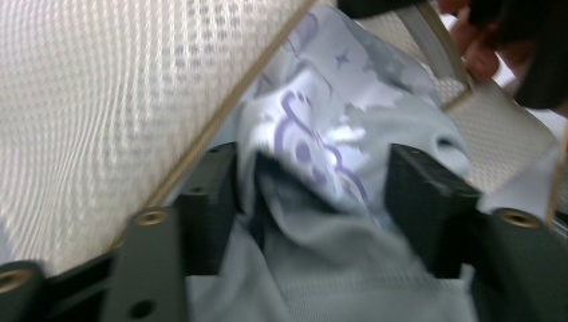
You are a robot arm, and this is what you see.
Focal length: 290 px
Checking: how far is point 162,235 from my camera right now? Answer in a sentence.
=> Seen from the camera, point 162,235 lies at a depth of 6.1 cm.
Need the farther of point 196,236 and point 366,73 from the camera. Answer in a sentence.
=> Between point 196,236 and point 366,73, the greater distance from the camera belongs to point 366,73.
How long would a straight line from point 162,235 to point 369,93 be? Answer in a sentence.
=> The vector from point 162,235 to point 369,93 has a length of 11.3 cm.
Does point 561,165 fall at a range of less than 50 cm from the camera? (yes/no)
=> yes
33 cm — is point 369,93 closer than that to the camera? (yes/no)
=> yes
